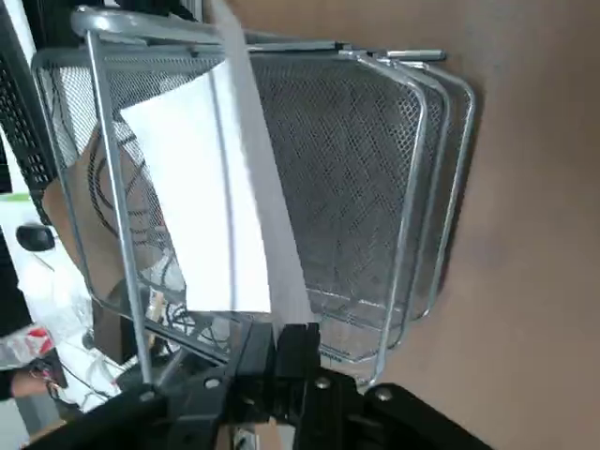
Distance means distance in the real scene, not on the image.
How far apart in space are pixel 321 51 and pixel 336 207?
0.114 meters

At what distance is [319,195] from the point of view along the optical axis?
284mm

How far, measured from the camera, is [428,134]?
0.786ft

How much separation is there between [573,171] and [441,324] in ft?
0.714

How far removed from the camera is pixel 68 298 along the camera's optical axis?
859 mm

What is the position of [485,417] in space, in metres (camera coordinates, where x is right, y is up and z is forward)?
(0.230, -0.239, 0.454)

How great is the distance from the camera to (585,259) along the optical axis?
34.7cm

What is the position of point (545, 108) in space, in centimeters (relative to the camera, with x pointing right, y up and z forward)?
(21.8, 10.8, 32.3)

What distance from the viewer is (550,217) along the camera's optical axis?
34.9 cm

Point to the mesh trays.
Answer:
[375, 170]

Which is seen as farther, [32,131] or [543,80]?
[32,131]

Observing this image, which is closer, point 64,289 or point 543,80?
point 543,80

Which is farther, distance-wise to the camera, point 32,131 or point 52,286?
point 52,286

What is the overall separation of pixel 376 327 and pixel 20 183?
83.5 centimetres

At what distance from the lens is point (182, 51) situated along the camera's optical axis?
0.822 ft

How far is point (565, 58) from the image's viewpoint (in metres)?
0.305

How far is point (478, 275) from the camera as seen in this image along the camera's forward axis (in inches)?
15.70

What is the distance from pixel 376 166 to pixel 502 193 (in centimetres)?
18.3

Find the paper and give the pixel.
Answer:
(217,187)
